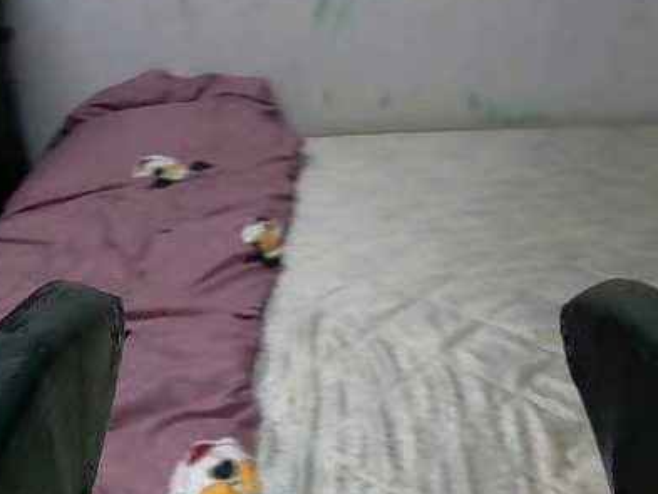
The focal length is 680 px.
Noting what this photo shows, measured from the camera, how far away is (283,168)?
1176 mm

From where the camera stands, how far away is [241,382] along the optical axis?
67.4 cm

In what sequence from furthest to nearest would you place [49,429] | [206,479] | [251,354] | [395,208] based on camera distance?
[395,208] → [251,354] → [206,479] → [49,429]

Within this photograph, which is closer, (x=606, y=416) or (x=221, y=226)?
(x=606, y=416)

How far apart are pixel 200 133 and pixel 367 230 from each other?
16.28 inches

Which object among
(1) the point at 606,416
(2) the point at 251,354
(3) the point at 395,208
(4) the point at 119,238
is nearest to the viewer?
(1) the point at 606,416

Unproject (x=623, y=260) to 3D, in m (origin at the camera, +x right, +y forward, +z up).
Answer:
(0.388, 0.918, -0.019)

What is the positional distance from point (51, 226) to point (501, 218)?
0.682 meters

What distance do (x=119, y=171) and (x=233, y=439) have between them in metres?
0.674

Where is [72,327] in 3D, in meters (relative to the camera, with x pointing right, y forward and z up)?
(-0.031, 0.081, -0.010)

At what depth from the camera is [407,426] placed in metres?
0.654

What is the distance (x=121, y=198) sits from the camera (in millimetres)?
1086

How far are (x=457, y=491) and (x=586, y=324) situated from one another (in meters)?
0.528

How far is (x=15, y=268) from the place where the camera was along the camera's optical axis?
36.22 inches

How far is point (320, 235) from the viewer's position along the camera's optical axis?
102.1 centimetres

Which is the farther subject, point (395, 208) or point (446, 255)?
point (395, 208)

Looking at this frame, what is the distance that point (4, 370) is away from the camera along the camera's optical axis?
0.220 ft

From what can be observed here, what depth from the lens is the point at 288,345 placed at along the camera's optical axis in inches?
30.48

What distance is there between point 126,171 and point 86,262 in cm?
27.3

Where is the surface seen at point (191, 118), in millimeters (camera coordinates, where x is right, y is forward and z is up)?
(-260, 1283, 242)

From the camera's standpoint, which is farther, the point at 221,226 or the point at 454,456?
the point at 221,226

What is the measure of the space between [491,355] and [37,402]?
71.5 cm

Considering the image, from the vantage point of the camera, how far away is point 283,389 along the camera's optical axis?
70.9 centimetres
